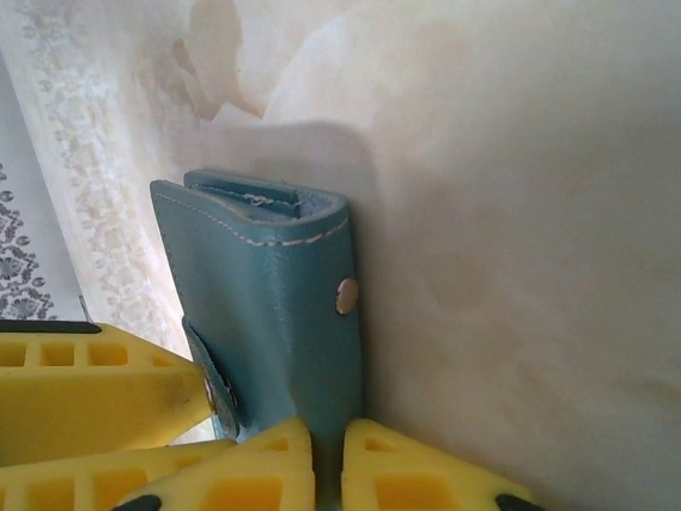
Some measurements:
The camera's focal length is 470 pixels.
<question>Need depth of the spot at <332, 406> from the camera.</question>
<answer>8.3 centimetres</answer>
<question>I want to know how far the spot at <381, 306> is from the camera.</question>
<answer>8.4 centimetres</answer>
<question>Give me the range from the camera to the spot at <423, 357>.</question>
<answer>7.9 centimetres</answer>
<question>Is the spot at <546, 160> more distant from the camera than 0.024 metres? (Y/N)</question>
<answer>Y</answer>
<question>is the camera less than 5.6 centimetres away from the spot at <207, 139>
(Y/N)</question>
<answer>N</answer>
